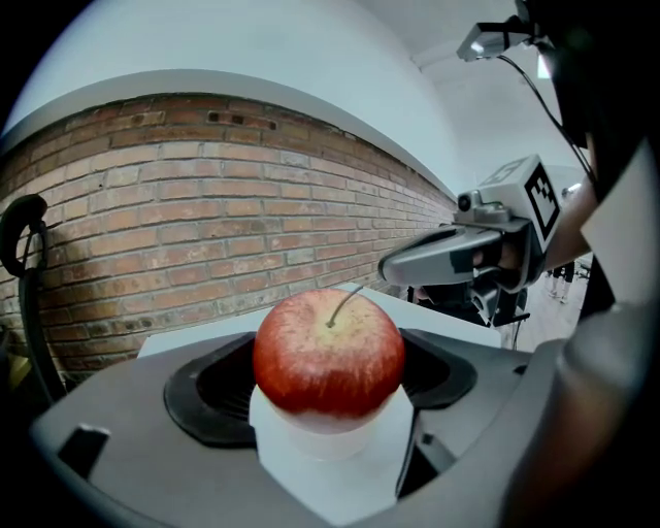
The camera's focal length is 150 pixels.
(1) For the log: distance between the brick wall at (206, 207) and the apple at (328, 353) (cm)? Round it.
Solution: 49 cm
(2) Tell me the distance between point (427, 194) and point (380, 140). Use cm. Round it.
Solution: 93 cm
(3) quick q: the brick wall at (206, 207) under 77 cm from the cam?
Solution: yes
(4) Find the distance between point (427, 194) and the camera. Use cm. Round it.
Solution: 126 cm
